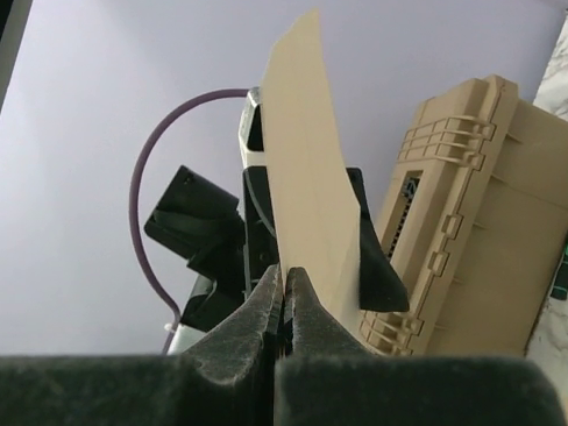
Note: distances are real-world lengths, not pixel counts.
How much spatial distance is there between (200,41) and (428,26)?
1.415 feet

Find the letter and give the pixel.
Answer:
(311, 164)

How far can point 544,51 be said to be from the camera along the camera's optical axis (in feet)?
2.821

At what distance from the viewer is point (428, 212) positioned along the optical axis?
0.572 m

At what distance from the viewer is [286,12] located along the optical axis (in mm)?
846

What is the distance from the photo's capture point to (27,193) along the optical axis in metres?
0.862

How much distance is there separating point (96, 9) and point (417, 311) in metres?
0.756

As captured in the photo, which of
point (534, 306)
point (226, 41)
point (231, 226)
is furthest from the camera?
point (226, 41)

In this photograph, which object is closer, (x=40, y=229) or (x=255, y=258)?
(x=255, y=258)

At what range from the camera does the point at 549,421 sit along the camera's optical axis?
0.100 ft

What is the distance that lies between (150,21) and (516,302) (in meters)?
0.766

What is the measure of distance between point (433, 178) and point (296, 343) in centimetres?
53.4

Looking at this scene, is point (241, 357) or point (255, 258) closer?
point (241, 357)

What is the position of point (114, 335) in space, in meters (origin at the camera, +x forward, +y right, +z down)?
(0.887, -0.323, 0.235)

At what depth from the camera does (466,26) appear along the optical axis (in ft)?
2.808

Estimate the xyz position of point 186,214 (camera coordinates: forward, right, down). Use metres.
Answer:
(0.374, -0.078, 0.001)

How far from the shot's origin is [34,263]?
87.3 cm

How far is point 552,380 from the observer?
540mm
